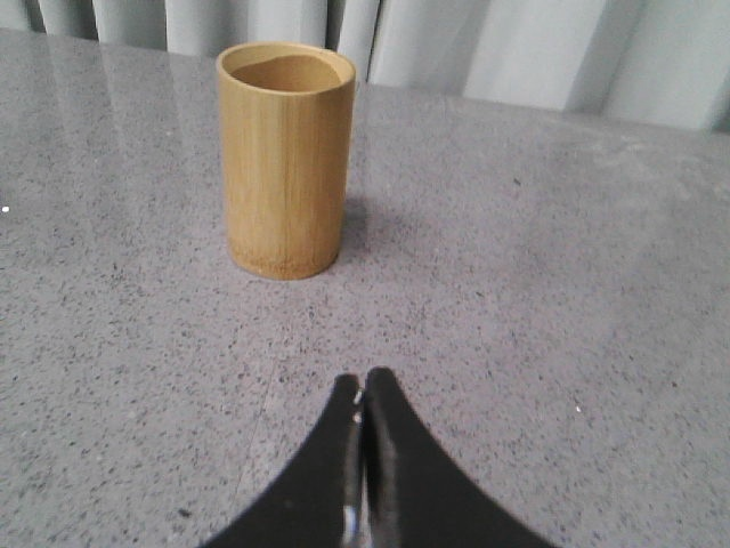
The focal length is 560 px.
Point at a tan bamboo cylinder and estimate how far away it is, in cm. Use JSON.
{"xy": [275, 231], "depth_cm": 34.9}
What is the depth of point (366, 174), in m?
0.501
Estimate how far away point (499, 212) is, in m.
0.473
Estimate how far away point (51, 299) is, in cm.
33.6
